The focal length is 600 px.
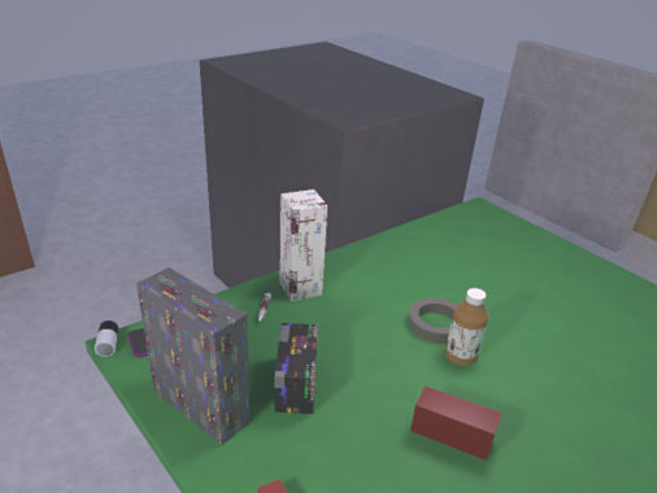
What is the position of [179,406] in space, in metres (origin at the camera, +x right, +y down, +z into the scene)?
(-0.231, 0.249, 0.911)

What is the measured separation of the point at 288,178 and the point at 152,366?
1.11 m

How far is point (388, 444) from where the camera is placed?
2.922 feet

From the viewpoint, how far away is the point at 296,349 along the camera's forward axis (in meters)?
0.95

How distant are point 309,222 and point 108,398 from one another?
4.138 feet

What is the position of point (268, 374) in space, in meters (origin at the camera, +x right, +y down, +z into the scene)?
(-0.103, 0.217, 1.006)

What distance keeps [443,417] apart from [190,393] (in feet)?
1.23

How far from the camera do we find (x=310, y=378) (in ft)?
2.93

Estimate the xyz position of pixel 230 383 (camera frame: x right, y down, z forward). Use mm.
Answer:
(-137, 192, 827)

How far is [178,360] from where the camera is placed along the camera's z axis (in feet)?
2.79

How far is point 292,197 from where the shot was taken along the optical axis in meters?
1.13

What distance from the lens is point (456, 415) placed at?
0.87 m

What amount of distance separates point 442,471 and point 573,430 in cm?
23.9

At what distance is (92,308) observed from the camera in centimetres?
240.9

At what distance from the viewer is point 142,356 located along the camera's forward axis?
1.02 m

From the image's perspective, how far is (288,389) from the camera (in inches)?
35.68
